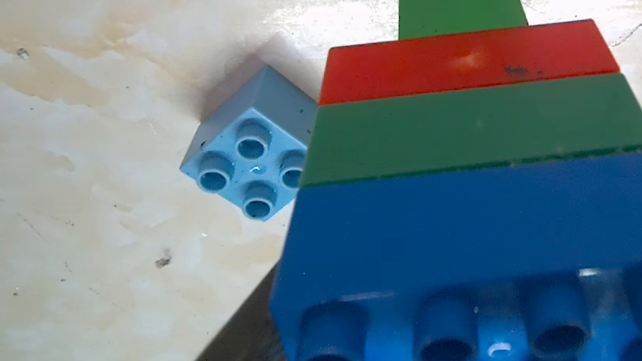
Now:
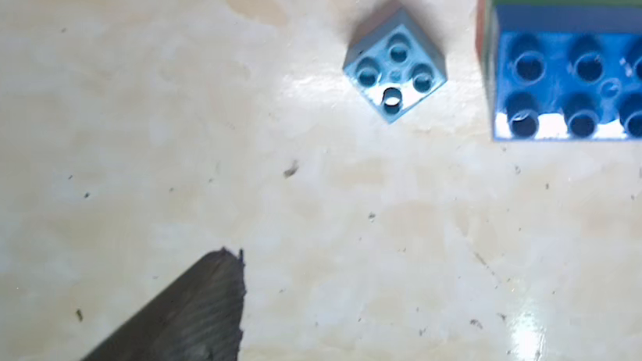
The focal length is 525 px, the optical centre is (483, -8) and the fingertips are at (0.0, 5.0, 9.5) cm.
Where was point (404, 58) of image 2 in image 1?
[262, 150]
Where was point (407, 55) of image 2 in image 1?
[265, 145]
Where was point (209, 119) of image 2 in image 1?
[36, 218]
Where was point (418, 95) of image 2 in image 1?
[290, 191]
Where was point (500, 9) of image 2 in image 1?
[298, 231]
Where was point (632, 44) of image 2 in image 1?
[526, 291]
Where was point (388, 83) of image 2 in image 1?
[250, 177]
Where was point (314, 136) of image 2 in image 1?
[183, 222]
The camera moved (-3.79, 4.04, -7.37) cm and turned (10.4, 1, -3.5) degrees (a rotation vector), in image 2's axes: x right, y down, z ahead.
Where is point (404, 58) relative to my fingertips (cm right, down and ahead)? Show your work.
In image 1: (262, 150)
Lens distortion: small
Corrected for the turn = (262, 150) rotated by (-10.4, -1, 3.5) degrees = (221, 247)
Parallax in y = 247 − 58 = 189 px
Pixels from centre = 247 − (-8) = 255 px
Depth = (focal length × move down − pixels from centre × move ahead) / parallax = (525 × 4.04 − 255 × (-7.37)) / 189 = (2121 − (-1879.35)) / 189 = 4000.35 / 189 = 21.2 cm
Right of the camera ≈ -3.2 cm
Down from the camera ≈ 2.5 cm
From the fingertips = (right, down, depth) − fingertips = (-3.2, 2.5, 21.2) − (0.0, 5.0, 9.5) = (-3.2, -2.5, 11.7) cm
Would the fingertips close on that exact spot? no
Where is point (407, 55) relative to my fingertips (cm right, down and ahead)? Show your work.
In image 1: (265, 145)
Lens distortion: small
Corrected for the turn = (265, 145) rotated by (-10.4, -1, 3.5) degrees = (225, 242)
Parallax in y = 242 − 55 = 187 px
Pixels from centre = 242 − (-8) = 250 px
Depth = (focal length × move down − pixels from centre × move ahead) / parallax = (525 × 4.04 − 250 × (-7.37)) / 187 = (2121 − (-1842.5)) / 187 = 3963.5 / 187 = 21.2 cm
Right of the camera = (x − centre x) × depth / focal length = (407 − 483) × 21.2 / 525 = -3.1 cm
Down from the camera = (y − centre y) × depth / focal length = (55 − (-8)) × 21.2 / 525 = 2.5 cm
From the fingertips = (right, down, depth) − fingertips = (-3.1, 2.5, 21.2) − (0.0, 5.0, 9.5) = (-3.1, -2.5, 11.7) cm
Would the fingertips close on that exact spot? no
